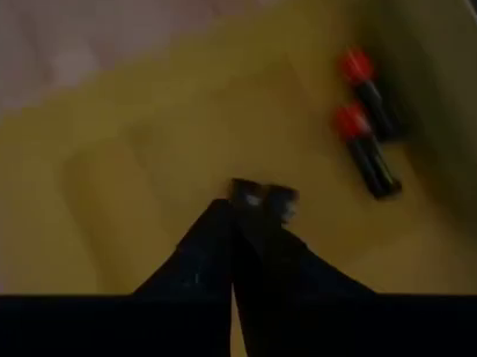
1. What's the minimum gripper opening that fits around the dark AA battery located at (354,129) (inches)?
Best guess: 0.5 inches.
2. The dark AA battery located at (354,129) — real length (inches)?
Roughly 1.8 inches at its longest.
